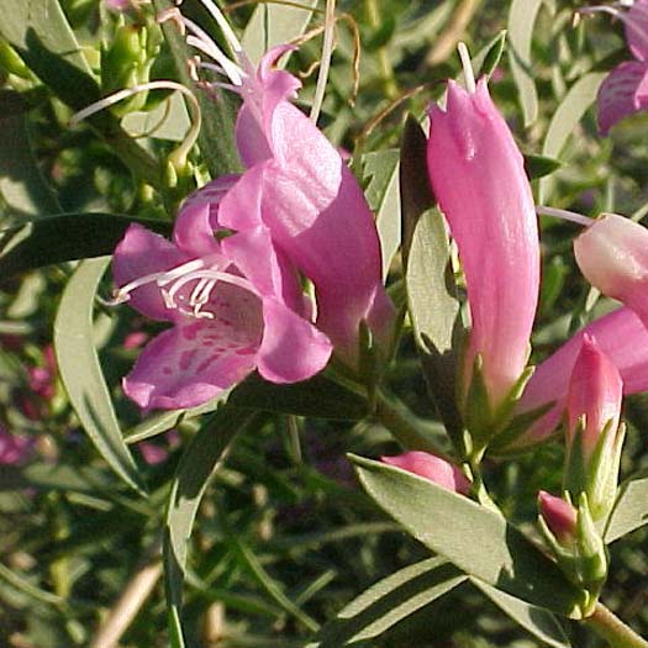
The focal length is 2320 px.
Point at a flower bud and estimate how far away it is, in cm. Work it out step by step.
Location: (594, 430)
Endpoints: (589, 336), (594, 519)
Apparent size = √((594 − 589)² + (519 − 336)²) = 183 px
True size ≈ 1.4 cm
Distance from the camera = focal length × true size / apparent size = 2320 × 1.4 / 183 = 17.7 cm
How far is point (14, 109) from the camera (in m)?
0.20
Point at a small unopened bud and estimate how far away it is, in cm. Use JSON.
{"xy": [431, 469], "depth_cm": 18.0}
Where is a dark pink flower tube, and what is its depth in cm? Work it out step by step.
Location: (489, 230)
Endpoints: (459, 87), (509, 393)
Apparent size = √((509 − 459)² + (393 − 87)²) = 310 px
True size ≈ 2.4 cm
Distance from the camera = focal length × true size / apparent size = 2320 × 2.4 / 310 = 18.0 cm
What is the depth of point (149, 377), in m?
0.18
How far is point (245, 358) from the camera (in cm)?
17.9
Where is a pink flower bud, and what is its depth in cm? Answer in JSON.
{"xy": [594, 395], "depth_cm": 17.8}
